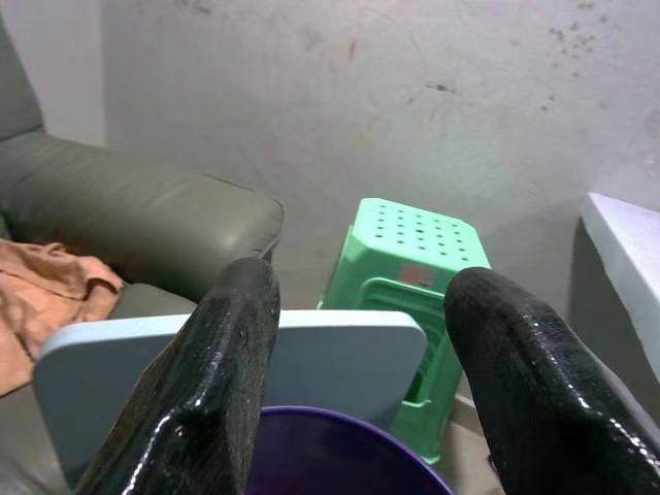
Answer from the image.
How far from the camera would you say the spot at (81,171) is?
Close to 33.7 in.

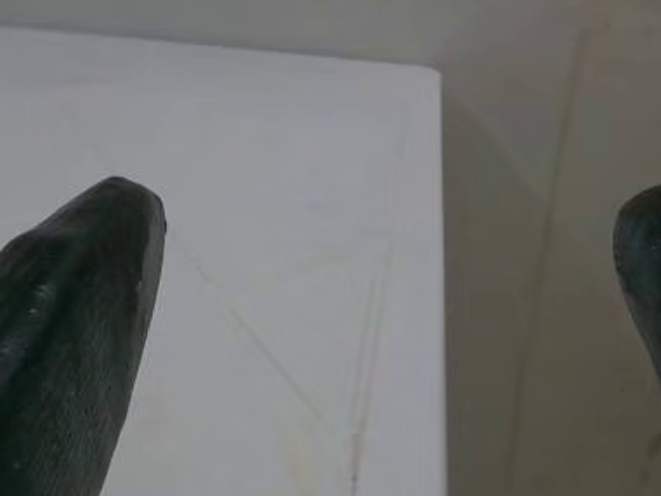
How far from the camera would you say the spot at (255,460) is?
Close to 9.1 in.

